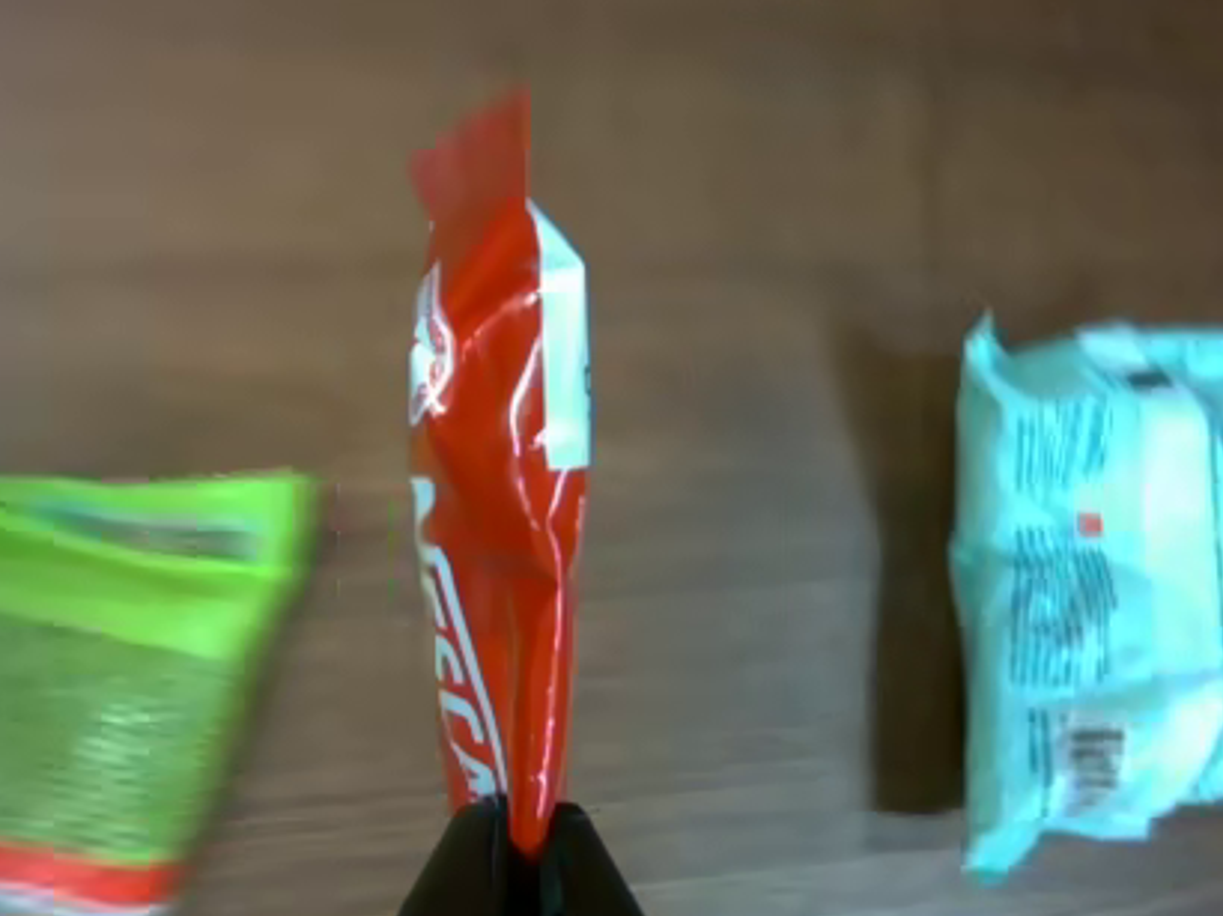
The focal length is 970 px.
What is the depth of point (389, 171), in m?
0.212
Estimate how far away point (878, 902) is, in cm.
23.7
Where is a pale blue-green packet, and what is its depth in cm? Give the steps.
Position in the image: (1117, 550)
Opposite edges: (1120, 326), (1120, 836)
Span in pixels = 836 - 326 = 510 px
Physical span ≈ 12.3 cm
Depth = focal length · physical span / span in pixels = 970 · 12.3 / 510 = 23.4 cm
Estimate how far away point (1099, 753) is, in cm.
21.6
